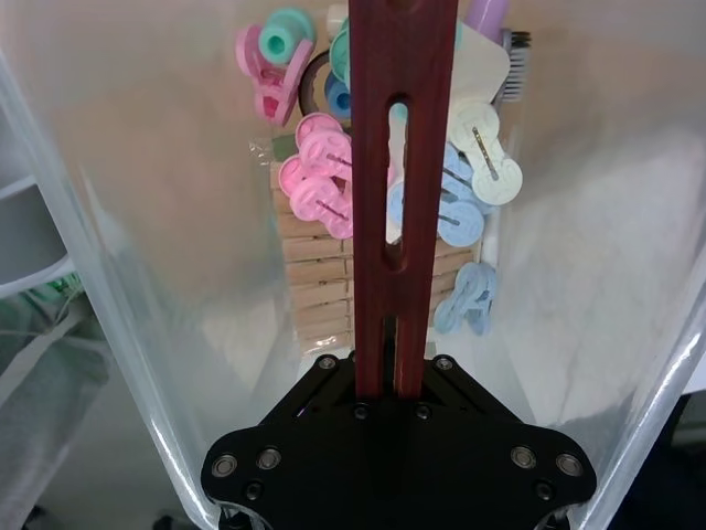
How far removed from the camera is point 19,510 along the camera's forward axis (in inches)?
31.35

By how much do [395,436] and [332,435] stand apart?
17 mm

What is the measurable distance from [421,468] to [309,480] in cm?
2.8

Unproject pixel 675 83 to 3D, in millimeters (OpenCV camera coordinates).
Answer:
(255, -143, 337)

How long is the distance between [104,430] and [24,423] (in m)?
0.71

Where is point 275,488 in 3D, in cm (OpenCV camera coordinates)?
(-1.8, 5.4, 10.3)

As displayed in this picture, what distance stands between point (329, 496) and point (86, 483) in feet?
6.69

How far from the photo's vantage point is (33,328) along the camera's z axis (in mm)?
966

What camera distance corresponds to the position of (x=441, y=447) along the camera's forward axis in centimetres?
11.2

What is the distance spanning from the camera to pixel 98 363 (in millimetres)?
1047

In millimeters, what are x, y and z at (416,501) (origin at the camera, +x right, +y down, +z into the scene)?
(15, 55, 99)

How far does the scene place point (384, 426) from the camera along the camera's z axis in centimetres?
11.9

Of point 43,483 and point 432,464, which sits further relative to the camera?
point 43,483

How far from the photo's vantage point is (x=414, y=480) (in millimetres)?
104

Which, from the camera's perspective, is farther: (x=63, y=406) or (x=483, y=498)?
(x=63, y=406)

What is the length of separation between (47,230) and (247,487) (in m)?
0.47

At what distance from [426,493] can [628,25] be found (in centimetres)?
37.4

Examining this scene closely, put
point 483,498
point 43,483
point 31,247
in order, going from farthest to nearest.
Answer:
point 43,483, point 31,247, point 483,498

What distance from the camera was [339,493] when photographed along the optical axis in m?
0.10

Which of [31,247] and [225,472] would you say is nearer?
[225,472]

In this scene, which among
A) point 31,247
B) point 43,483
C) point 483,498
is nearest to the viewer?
point 483,498

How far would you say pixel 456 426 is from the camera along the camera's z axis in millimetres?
119

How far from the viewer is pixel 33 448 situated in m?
0.85
